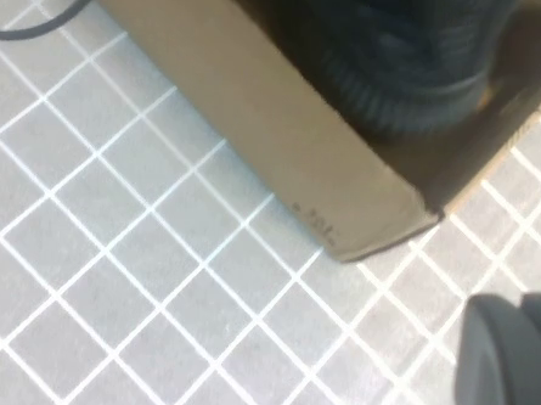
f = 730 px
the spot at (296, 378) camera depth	0.457 m
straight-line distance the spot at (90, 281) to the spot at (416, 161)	0.234 m
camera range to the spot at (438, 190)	0.416 m
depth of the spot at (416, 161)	0.510 m
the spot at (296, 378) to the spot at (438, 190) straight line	0.146 m
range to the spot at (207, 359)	0.442 m
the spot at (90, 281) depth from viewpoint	0.434 m
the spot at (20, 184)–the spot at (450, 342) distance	0.298 m
